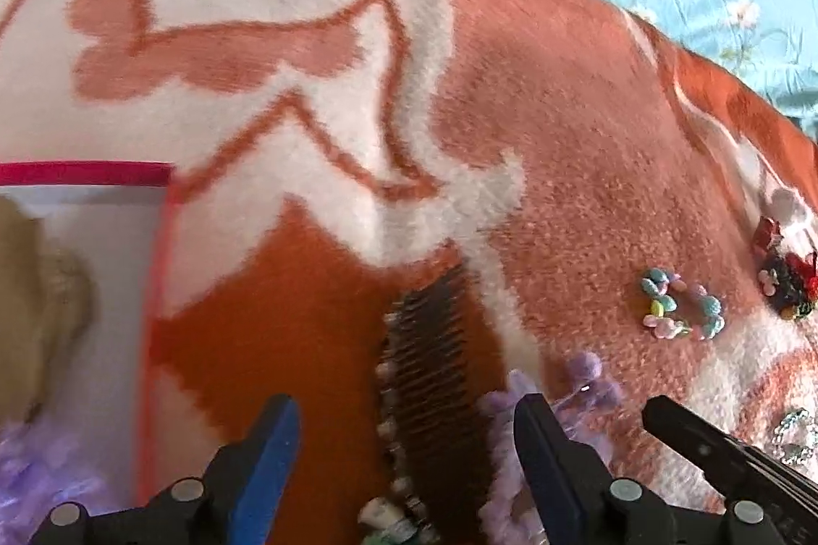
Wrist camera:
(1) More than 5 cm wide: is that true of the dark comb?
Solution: No.
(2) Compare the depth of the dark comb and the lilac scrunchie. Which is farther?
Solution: dark comb
